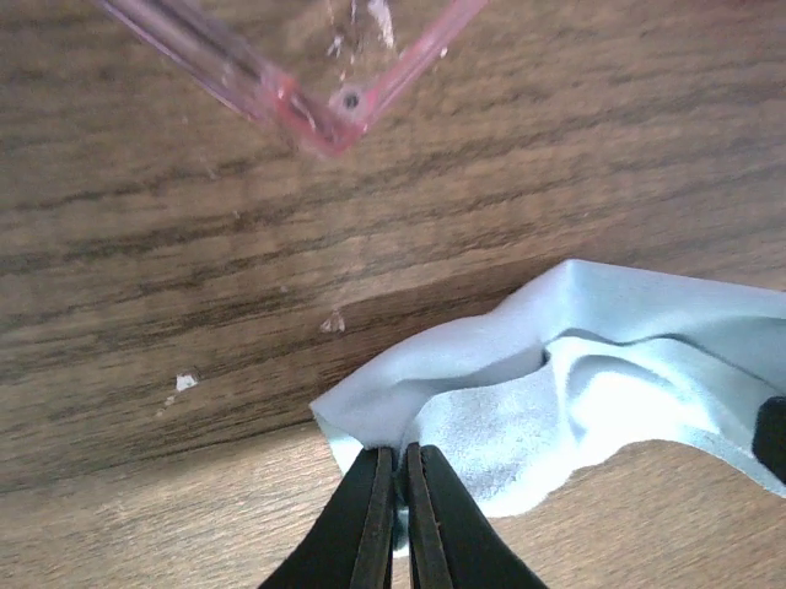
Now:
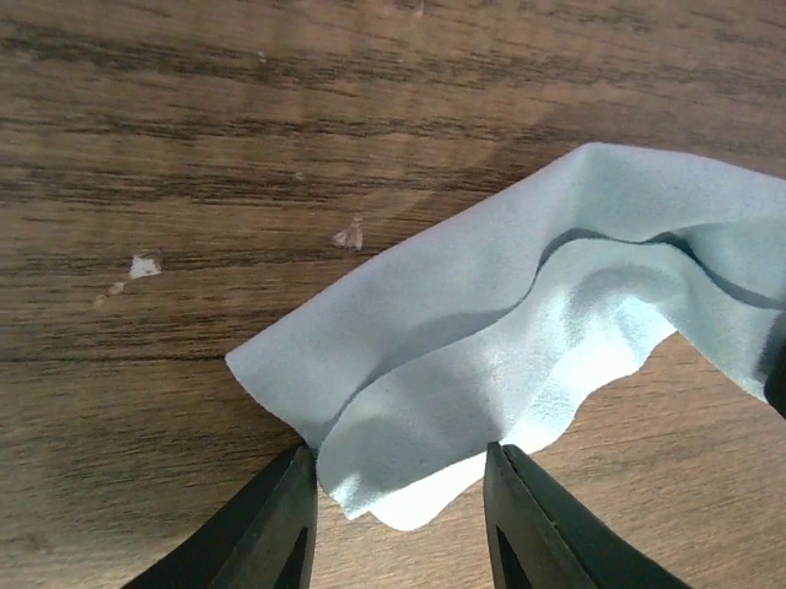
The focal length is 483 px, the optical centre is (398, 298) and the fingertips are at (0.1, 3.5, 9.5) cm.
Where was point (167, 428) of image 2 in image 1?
[227, 495]
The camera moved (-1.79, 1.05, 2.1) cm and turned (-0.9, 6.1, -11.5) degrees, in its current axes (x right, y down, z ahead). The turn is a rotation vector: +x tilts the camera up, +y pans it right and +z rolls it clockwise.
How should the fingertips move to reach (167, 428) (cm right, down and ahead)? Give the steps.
Match in image 1: (227, 495)
Lens distortion: small
With the camera's turn undone = (227, 495) rotated by (0.9, -6.1, 11.5) degrees = (131, 451)
Parallax in x = 131 − 167 = -36 px
Pixels from centre = 131 − 398 = -267 px
Depth = (focal length × move right − pixels from centre × move ahead) / parallax = (483 × (-1.79) − (-267) × 2.1) / (-36) = (-864.57 − (-560.7)) / (-36) = -303.87 / (-36) = 8.4 cm
Right of the camera = (x − centre x) × depth / focal length = (167 − 398) × 8.4 / 483 = -4.0 cm
Down from the camera = (y − centre y) × depth / focal length = (428 − 298) × 8.4 / 483 = 2.3 cm
Offset = (right, down, depth) − fingertips = (-4.0, 2.3, 8.4) − (0.1, 3.5, 9.5) = (-4.1, -1.2, -1.1) cm
Between the fingers? maybe
